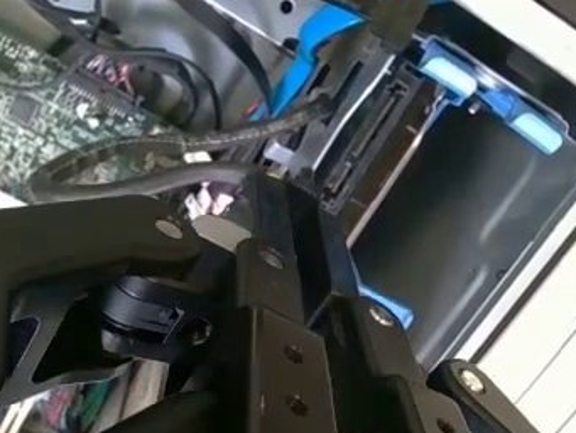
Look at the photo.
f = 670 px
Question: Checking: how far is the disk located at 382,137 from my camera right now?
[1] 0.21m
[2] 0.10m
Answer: [1]

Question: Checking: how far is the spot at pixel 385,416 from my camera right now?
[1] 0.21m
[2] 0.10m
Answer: [2]

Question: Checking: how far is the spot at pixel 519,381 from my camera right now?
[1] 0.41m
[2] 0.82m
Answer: [1]

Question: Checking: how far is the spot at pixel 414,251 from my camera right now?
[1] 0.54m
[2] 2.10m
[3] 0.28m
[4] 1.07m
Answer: [3]

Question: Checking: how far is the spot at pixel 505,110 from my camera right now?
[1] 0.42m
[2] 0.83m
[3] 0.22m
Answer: [3]

